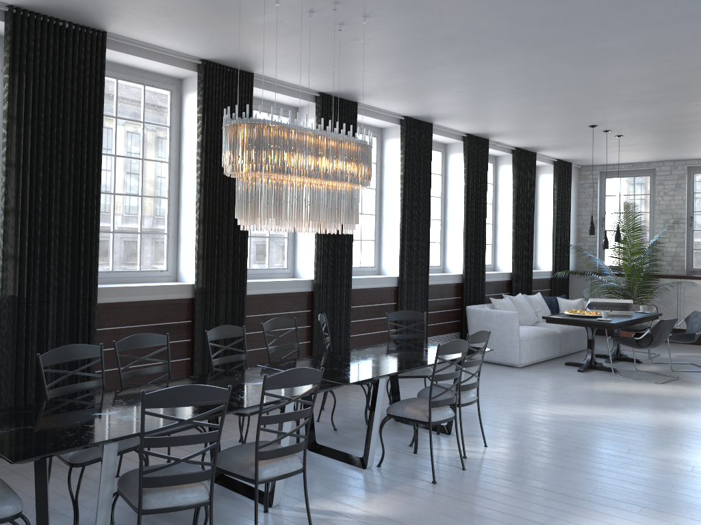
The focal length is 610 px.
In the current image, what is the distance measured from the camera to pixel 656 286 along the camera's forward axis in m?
10.9

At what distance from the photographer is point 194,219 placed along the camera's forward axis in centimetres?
574

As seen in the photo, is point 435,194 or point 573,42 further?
point 435,194

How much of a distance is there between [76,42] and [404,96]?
347 cm

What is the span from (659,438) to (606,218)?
7577mm

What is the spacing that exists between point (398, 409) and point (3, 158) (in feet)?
11.2

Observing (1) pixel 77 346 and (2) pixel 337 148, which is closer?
(1) pixel 77 346

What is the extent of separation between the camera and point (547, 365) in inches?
331

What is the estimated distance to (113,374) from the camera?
5.10 meters

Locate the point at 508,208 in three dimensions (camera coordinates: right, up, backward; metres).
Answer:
(2.69, 0.51, -10.29)

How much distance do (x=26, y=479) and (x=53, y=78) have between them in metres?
2.91

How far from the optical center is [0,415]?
121 inches

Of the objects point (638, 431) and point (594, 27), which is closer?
point (594, 27)

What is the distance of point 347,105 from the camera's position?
708cm

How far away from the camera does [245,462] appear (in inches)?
125

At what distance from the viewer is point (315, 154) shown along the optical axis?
405 centimetres

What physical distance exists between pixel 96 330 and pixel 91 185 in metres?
1.19

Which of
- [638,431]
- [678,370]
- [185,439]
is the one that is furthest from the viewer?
[678,370]

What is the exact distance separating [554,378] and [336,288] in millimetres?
2990

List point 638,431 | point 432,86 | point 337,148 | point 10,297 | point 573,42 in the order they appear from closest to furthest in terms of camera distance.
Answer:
point 337,148
point 10,297
point 573,42
point 638,431
point 432,86

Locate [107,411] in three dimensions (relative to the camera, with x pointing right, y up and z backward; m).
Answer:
(-1.28, -0.91, -3.19)

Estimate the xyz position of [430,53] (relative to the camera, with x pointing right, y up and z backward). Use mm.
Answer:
(703, 1629, -5346)

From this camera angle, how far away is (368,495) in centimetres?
388
